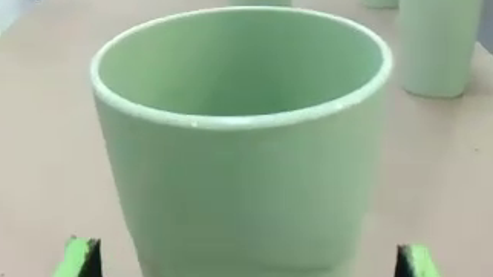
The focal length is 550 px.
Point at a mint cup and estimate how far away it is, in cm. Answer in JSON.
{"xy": [227, 149], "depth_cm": 12.8}
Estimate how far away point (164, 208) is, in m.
0.144
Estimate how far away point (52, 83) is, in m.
0.555
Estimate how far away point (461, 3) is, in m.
0.425
